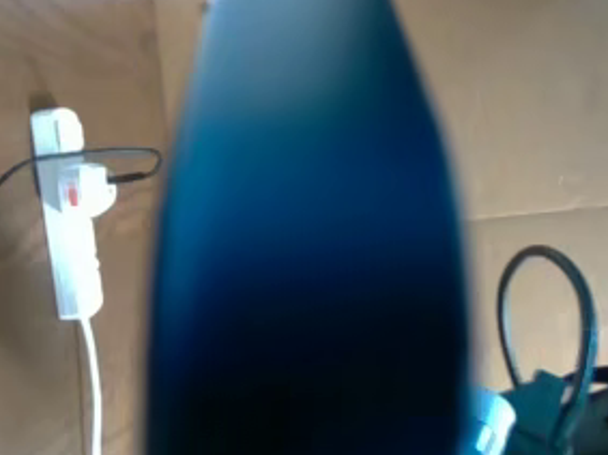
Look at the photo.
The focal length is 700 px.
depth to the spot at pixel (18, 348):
60 centimeters.
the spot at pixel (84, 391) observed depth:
72 centimeters.
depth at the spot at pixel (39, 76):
68 centimeters.
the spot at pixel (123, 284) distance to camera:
83 centimeters.
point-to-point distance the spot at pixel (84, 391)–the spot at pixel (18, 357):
13 centimeters.
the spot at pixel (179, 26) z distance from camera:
106 centimeters.
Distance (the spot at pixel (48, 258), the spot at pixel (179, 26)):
52 centimeters.
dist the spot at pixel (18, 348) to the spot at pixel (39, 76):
27 centimeters.
